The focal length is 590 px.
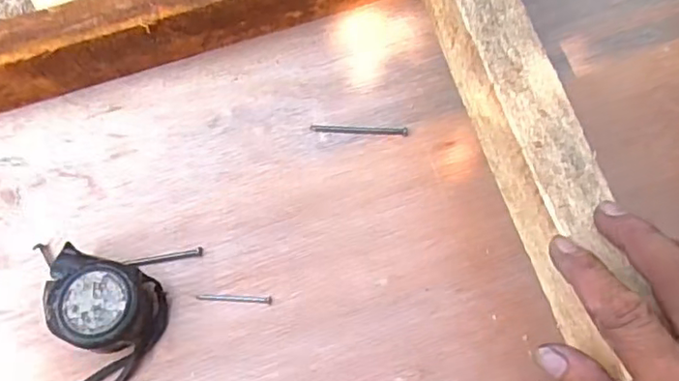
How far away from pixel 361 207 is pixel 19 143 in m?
0.26

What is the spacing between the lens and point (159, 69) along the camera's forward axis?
1.558ft

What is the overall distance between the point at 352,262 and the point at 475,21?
0.603 feet

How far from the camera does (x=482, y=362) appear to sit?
1.338 ft

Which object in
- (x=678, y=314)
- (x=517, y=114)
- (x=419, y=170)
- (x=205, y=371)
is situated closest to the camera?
(x=678, y=314)

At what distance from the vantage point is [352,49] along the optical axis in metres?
0.48

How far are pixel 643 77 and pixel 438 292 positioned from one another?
23.7 centimetres

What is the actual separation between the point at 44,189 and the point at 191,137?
0.11 metres

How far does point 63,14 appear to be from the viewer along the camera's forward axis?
0.42 metres

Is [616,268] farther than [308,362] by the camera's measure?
No

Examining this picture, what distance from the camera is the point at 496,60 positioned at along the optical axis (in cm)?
34.3

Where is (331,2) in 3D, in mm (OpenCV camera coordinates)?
(-7, -151, 478)

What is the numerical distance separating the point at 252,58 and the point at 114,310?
0.22 metres

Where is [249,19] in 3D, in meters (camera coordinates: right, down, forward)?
(-0.069, -0.130, 0.453)

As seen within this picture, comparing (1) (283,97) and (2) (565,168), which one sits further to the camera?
(1) (283,97)

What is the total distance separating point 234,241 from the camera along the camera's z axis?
432mm

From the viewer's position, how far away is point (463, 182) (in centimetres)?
44.4

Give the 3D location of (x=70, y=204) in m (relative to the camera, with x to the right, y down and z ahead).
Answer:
(-0.197, 0.010, 0.435)

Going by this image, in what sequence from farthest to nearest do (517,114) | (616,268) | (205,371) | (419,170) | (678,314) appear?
(419,170), (205,371), (517,114), (616,268), (678,314)

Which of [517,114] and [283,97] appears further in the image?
[283,97]

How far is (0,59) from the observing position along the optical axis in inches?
16.21

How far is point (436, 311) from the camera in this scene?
42.0 cm
